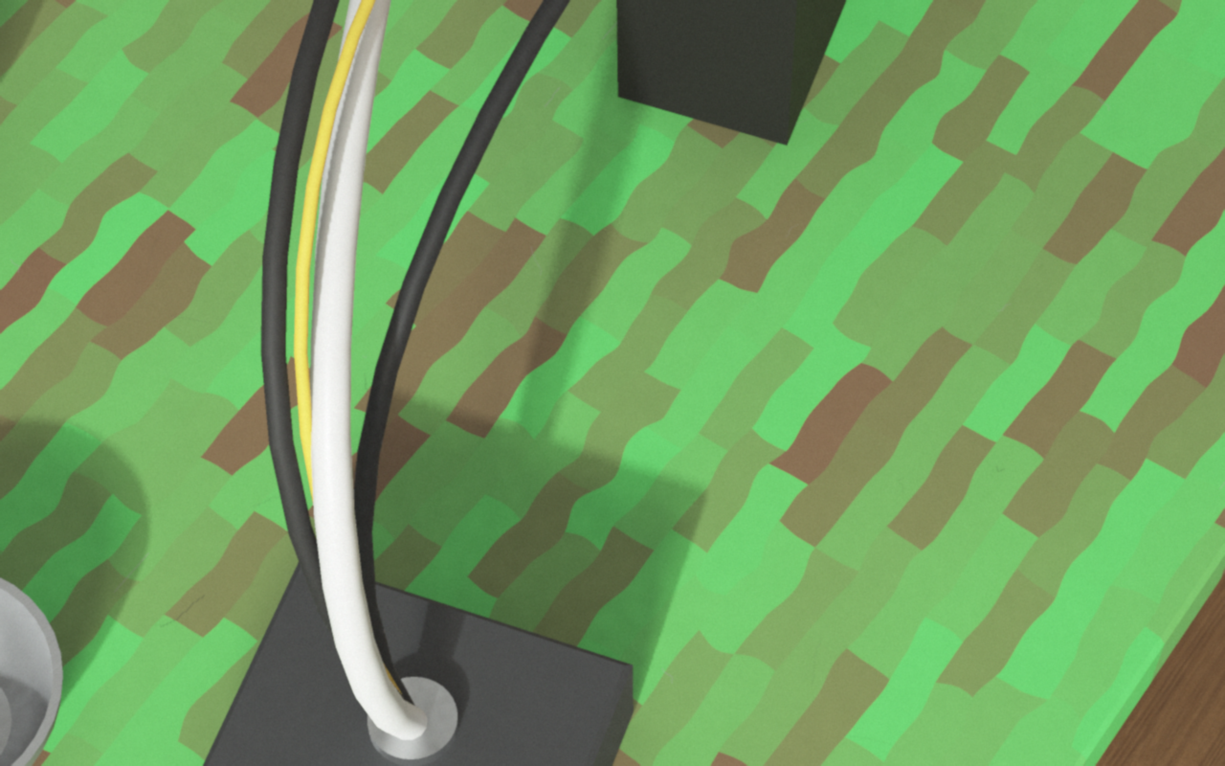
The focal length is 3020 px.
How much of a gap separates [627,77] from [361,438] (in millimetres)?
264

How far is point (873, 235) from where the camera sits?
1039mm

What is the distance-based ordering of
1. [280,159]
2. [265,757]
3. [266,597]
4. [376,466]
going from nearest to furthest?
[280,159] < [376,466] < [265,757] < [266,597]

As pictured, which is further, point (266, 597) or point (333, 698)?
point (266, 597)

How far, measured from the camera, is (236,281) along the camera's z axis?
1.031m

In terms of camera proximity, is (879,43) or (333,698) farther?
(879,43)

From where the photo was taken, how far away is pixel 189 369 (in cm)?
101.3

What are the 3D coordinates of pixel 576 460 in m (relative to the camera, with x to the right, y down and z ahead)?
(-0.012, 0.025, 0.993)

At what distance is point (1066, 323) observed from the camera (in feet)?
3.344

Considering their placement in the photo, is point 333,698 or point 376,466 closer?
point 376,466

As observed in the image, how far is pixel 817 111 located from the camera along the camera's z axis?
1066mm

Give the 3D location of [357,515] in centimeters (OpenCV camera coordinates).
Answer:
(-7.1, 3.7, 84.3)

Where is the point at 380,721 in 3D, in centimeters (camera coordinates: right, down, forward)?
(-6.7, 9.7, 86.5)

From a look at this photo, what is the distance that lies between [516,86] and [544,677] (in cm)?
19.1

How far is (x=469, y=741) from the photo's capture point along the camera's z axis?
2.952ft

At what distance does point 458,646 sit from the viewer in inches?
36.07

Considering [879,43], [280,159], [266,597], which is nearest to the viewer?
[280,159]

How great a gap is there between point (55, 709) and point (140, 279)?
0.590ft

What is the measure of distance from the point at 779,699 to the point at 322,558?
19.8 centimetres

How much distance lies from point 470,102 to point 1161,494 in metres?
0.280

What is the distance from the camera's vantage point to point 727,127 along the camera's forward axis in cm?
106.0

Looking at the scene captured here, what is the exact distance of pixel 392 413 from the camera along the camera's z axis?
1.003 metres

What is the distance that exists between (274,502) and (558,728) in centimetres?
14.2
